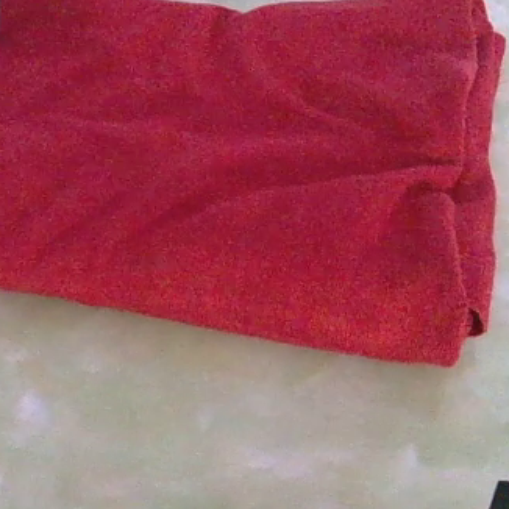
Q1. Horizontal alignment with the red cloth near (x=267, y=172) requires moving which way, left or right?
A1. Right.

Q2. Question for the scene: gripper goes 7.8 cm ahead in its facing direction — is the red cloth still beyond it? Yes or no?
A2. Yes.

